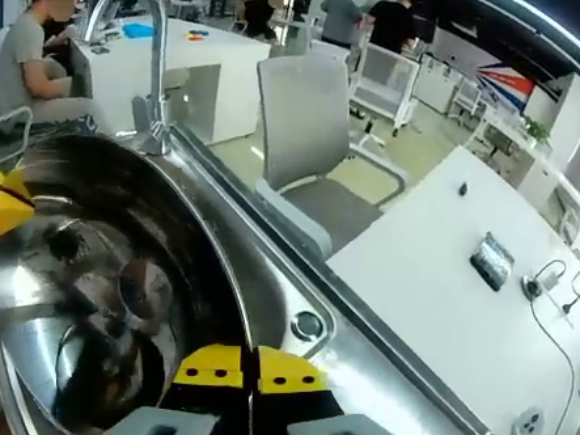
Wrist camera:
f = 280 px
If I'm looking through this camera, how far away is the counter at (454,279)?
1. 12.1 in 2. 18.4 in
2
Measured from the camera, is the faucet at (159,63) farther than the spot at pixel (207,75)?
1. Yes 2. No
2
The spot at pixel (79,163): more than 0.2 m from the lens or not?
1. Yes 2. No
2
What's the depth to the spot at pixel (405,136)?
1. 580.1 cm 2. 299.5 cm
2
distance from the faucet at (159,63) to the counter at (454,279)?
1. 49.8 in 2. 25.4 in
2
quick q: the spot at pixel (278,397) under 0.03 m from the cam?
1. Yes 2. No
2
